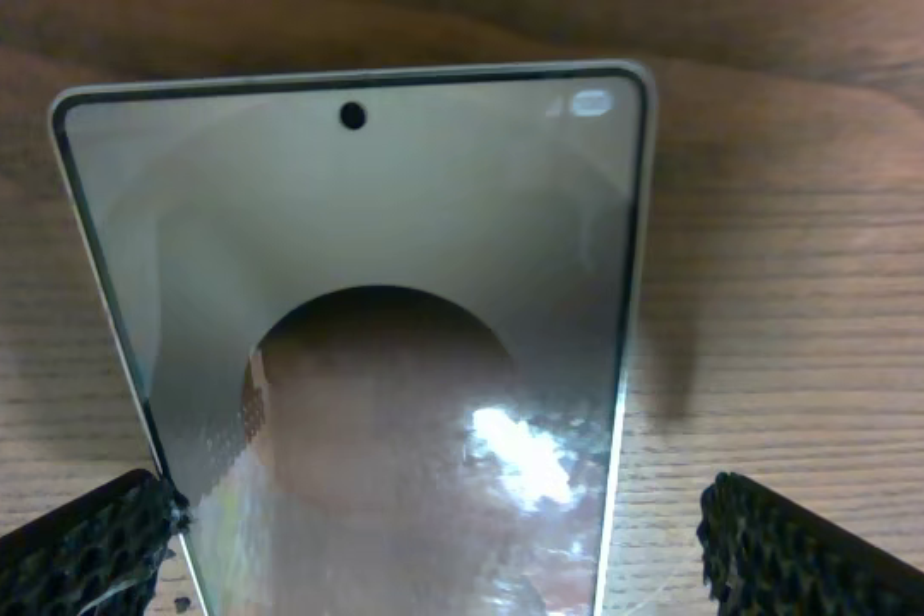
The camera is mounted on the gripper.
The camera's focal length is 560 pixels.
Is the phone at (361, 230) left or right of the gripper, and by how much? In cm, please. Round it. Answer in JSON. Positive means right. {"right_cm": -1}
